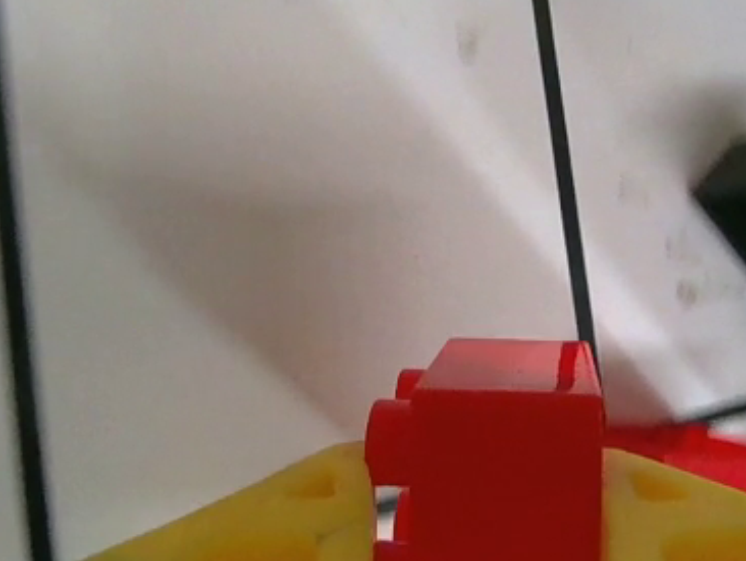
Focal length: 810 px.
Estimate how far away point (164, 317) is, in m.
0.130
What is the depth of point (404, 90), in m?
0.151
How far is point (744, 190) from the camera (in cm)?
16.2
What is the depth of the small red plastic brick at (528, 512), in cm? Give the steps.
True size ≈ 1.8 cm
Edges: (412, 512), (600, 512)
Size in the image = 600 − 412 = 188 px
Distance from the camera = focal length × true size ÷ size in the image = 810 × 1.8 ÷ 188 = 7.8 cm
